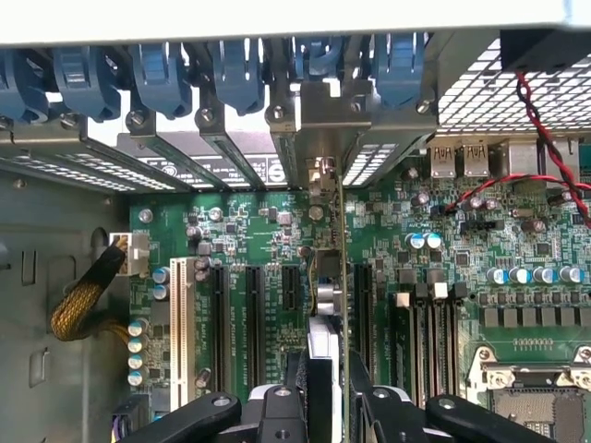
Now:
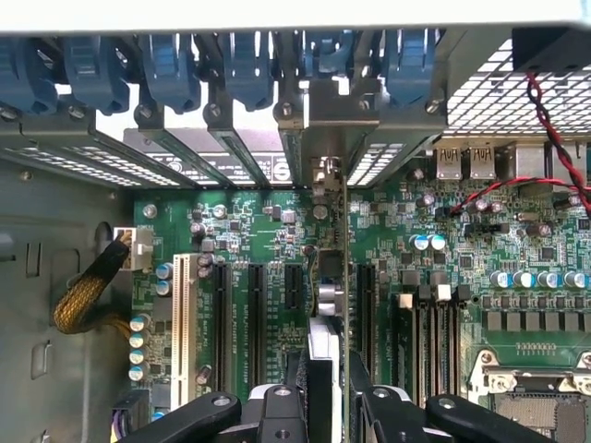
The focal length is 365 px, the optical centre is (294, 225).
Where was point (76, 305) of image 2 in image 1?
[73, 312]
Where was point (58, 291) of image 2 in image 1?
[55, 298]
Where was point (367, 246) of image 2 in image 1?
[364, 246]
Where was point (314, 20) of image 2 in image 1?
[304, 27]
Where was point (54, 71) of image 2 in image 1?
[44, 79]
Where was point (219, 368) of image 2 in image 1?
[218, 371]
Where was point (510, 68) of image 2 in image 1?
[499, 67]
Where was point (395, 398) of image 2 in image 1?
on the gripper
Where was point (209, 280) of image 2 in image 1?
[206, 283]
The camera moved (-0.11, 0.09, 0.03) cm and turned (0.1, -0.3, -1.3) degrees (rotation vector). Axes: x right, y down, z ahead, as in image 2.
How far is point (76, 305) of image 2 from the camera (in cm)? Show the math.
In image 1: (73, 312)
Lens distortion: small
Corrected for the turn = (73, 312) rotated by (-0.1, 0.3, 1.3) degrees = (74, 307)
Disparity in x = 74 - 76 = -2 px, too small to triangulate
Estimated depth: about 14.5 cm
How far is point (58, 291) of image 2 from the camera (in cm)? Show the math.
In image 1: (55, 298)
Lens distortion: small
Corrected for the turn = (55, 298) rotated by (-0.1, 0.3, 1.3) degrees = (56, 293)
Disparity in x = 56 - 58 = -2 px, too small to triangulate
Estimated depth: about 16.3 cm
